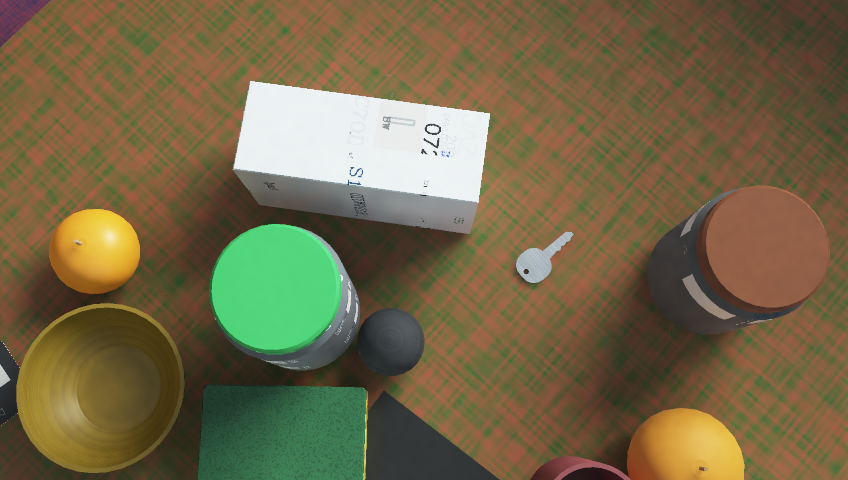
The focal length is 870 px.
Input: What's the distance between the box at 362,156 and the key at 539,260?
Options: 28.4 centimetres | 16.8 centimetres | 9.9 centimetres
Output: 16.8 centimetres
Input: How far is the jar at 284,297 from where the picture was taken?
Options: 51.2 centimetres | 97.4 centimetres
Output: 51.2 centimetres
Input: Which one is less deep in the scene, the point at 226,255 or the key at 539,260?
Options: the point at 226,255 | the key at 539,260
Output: the point at 226,255
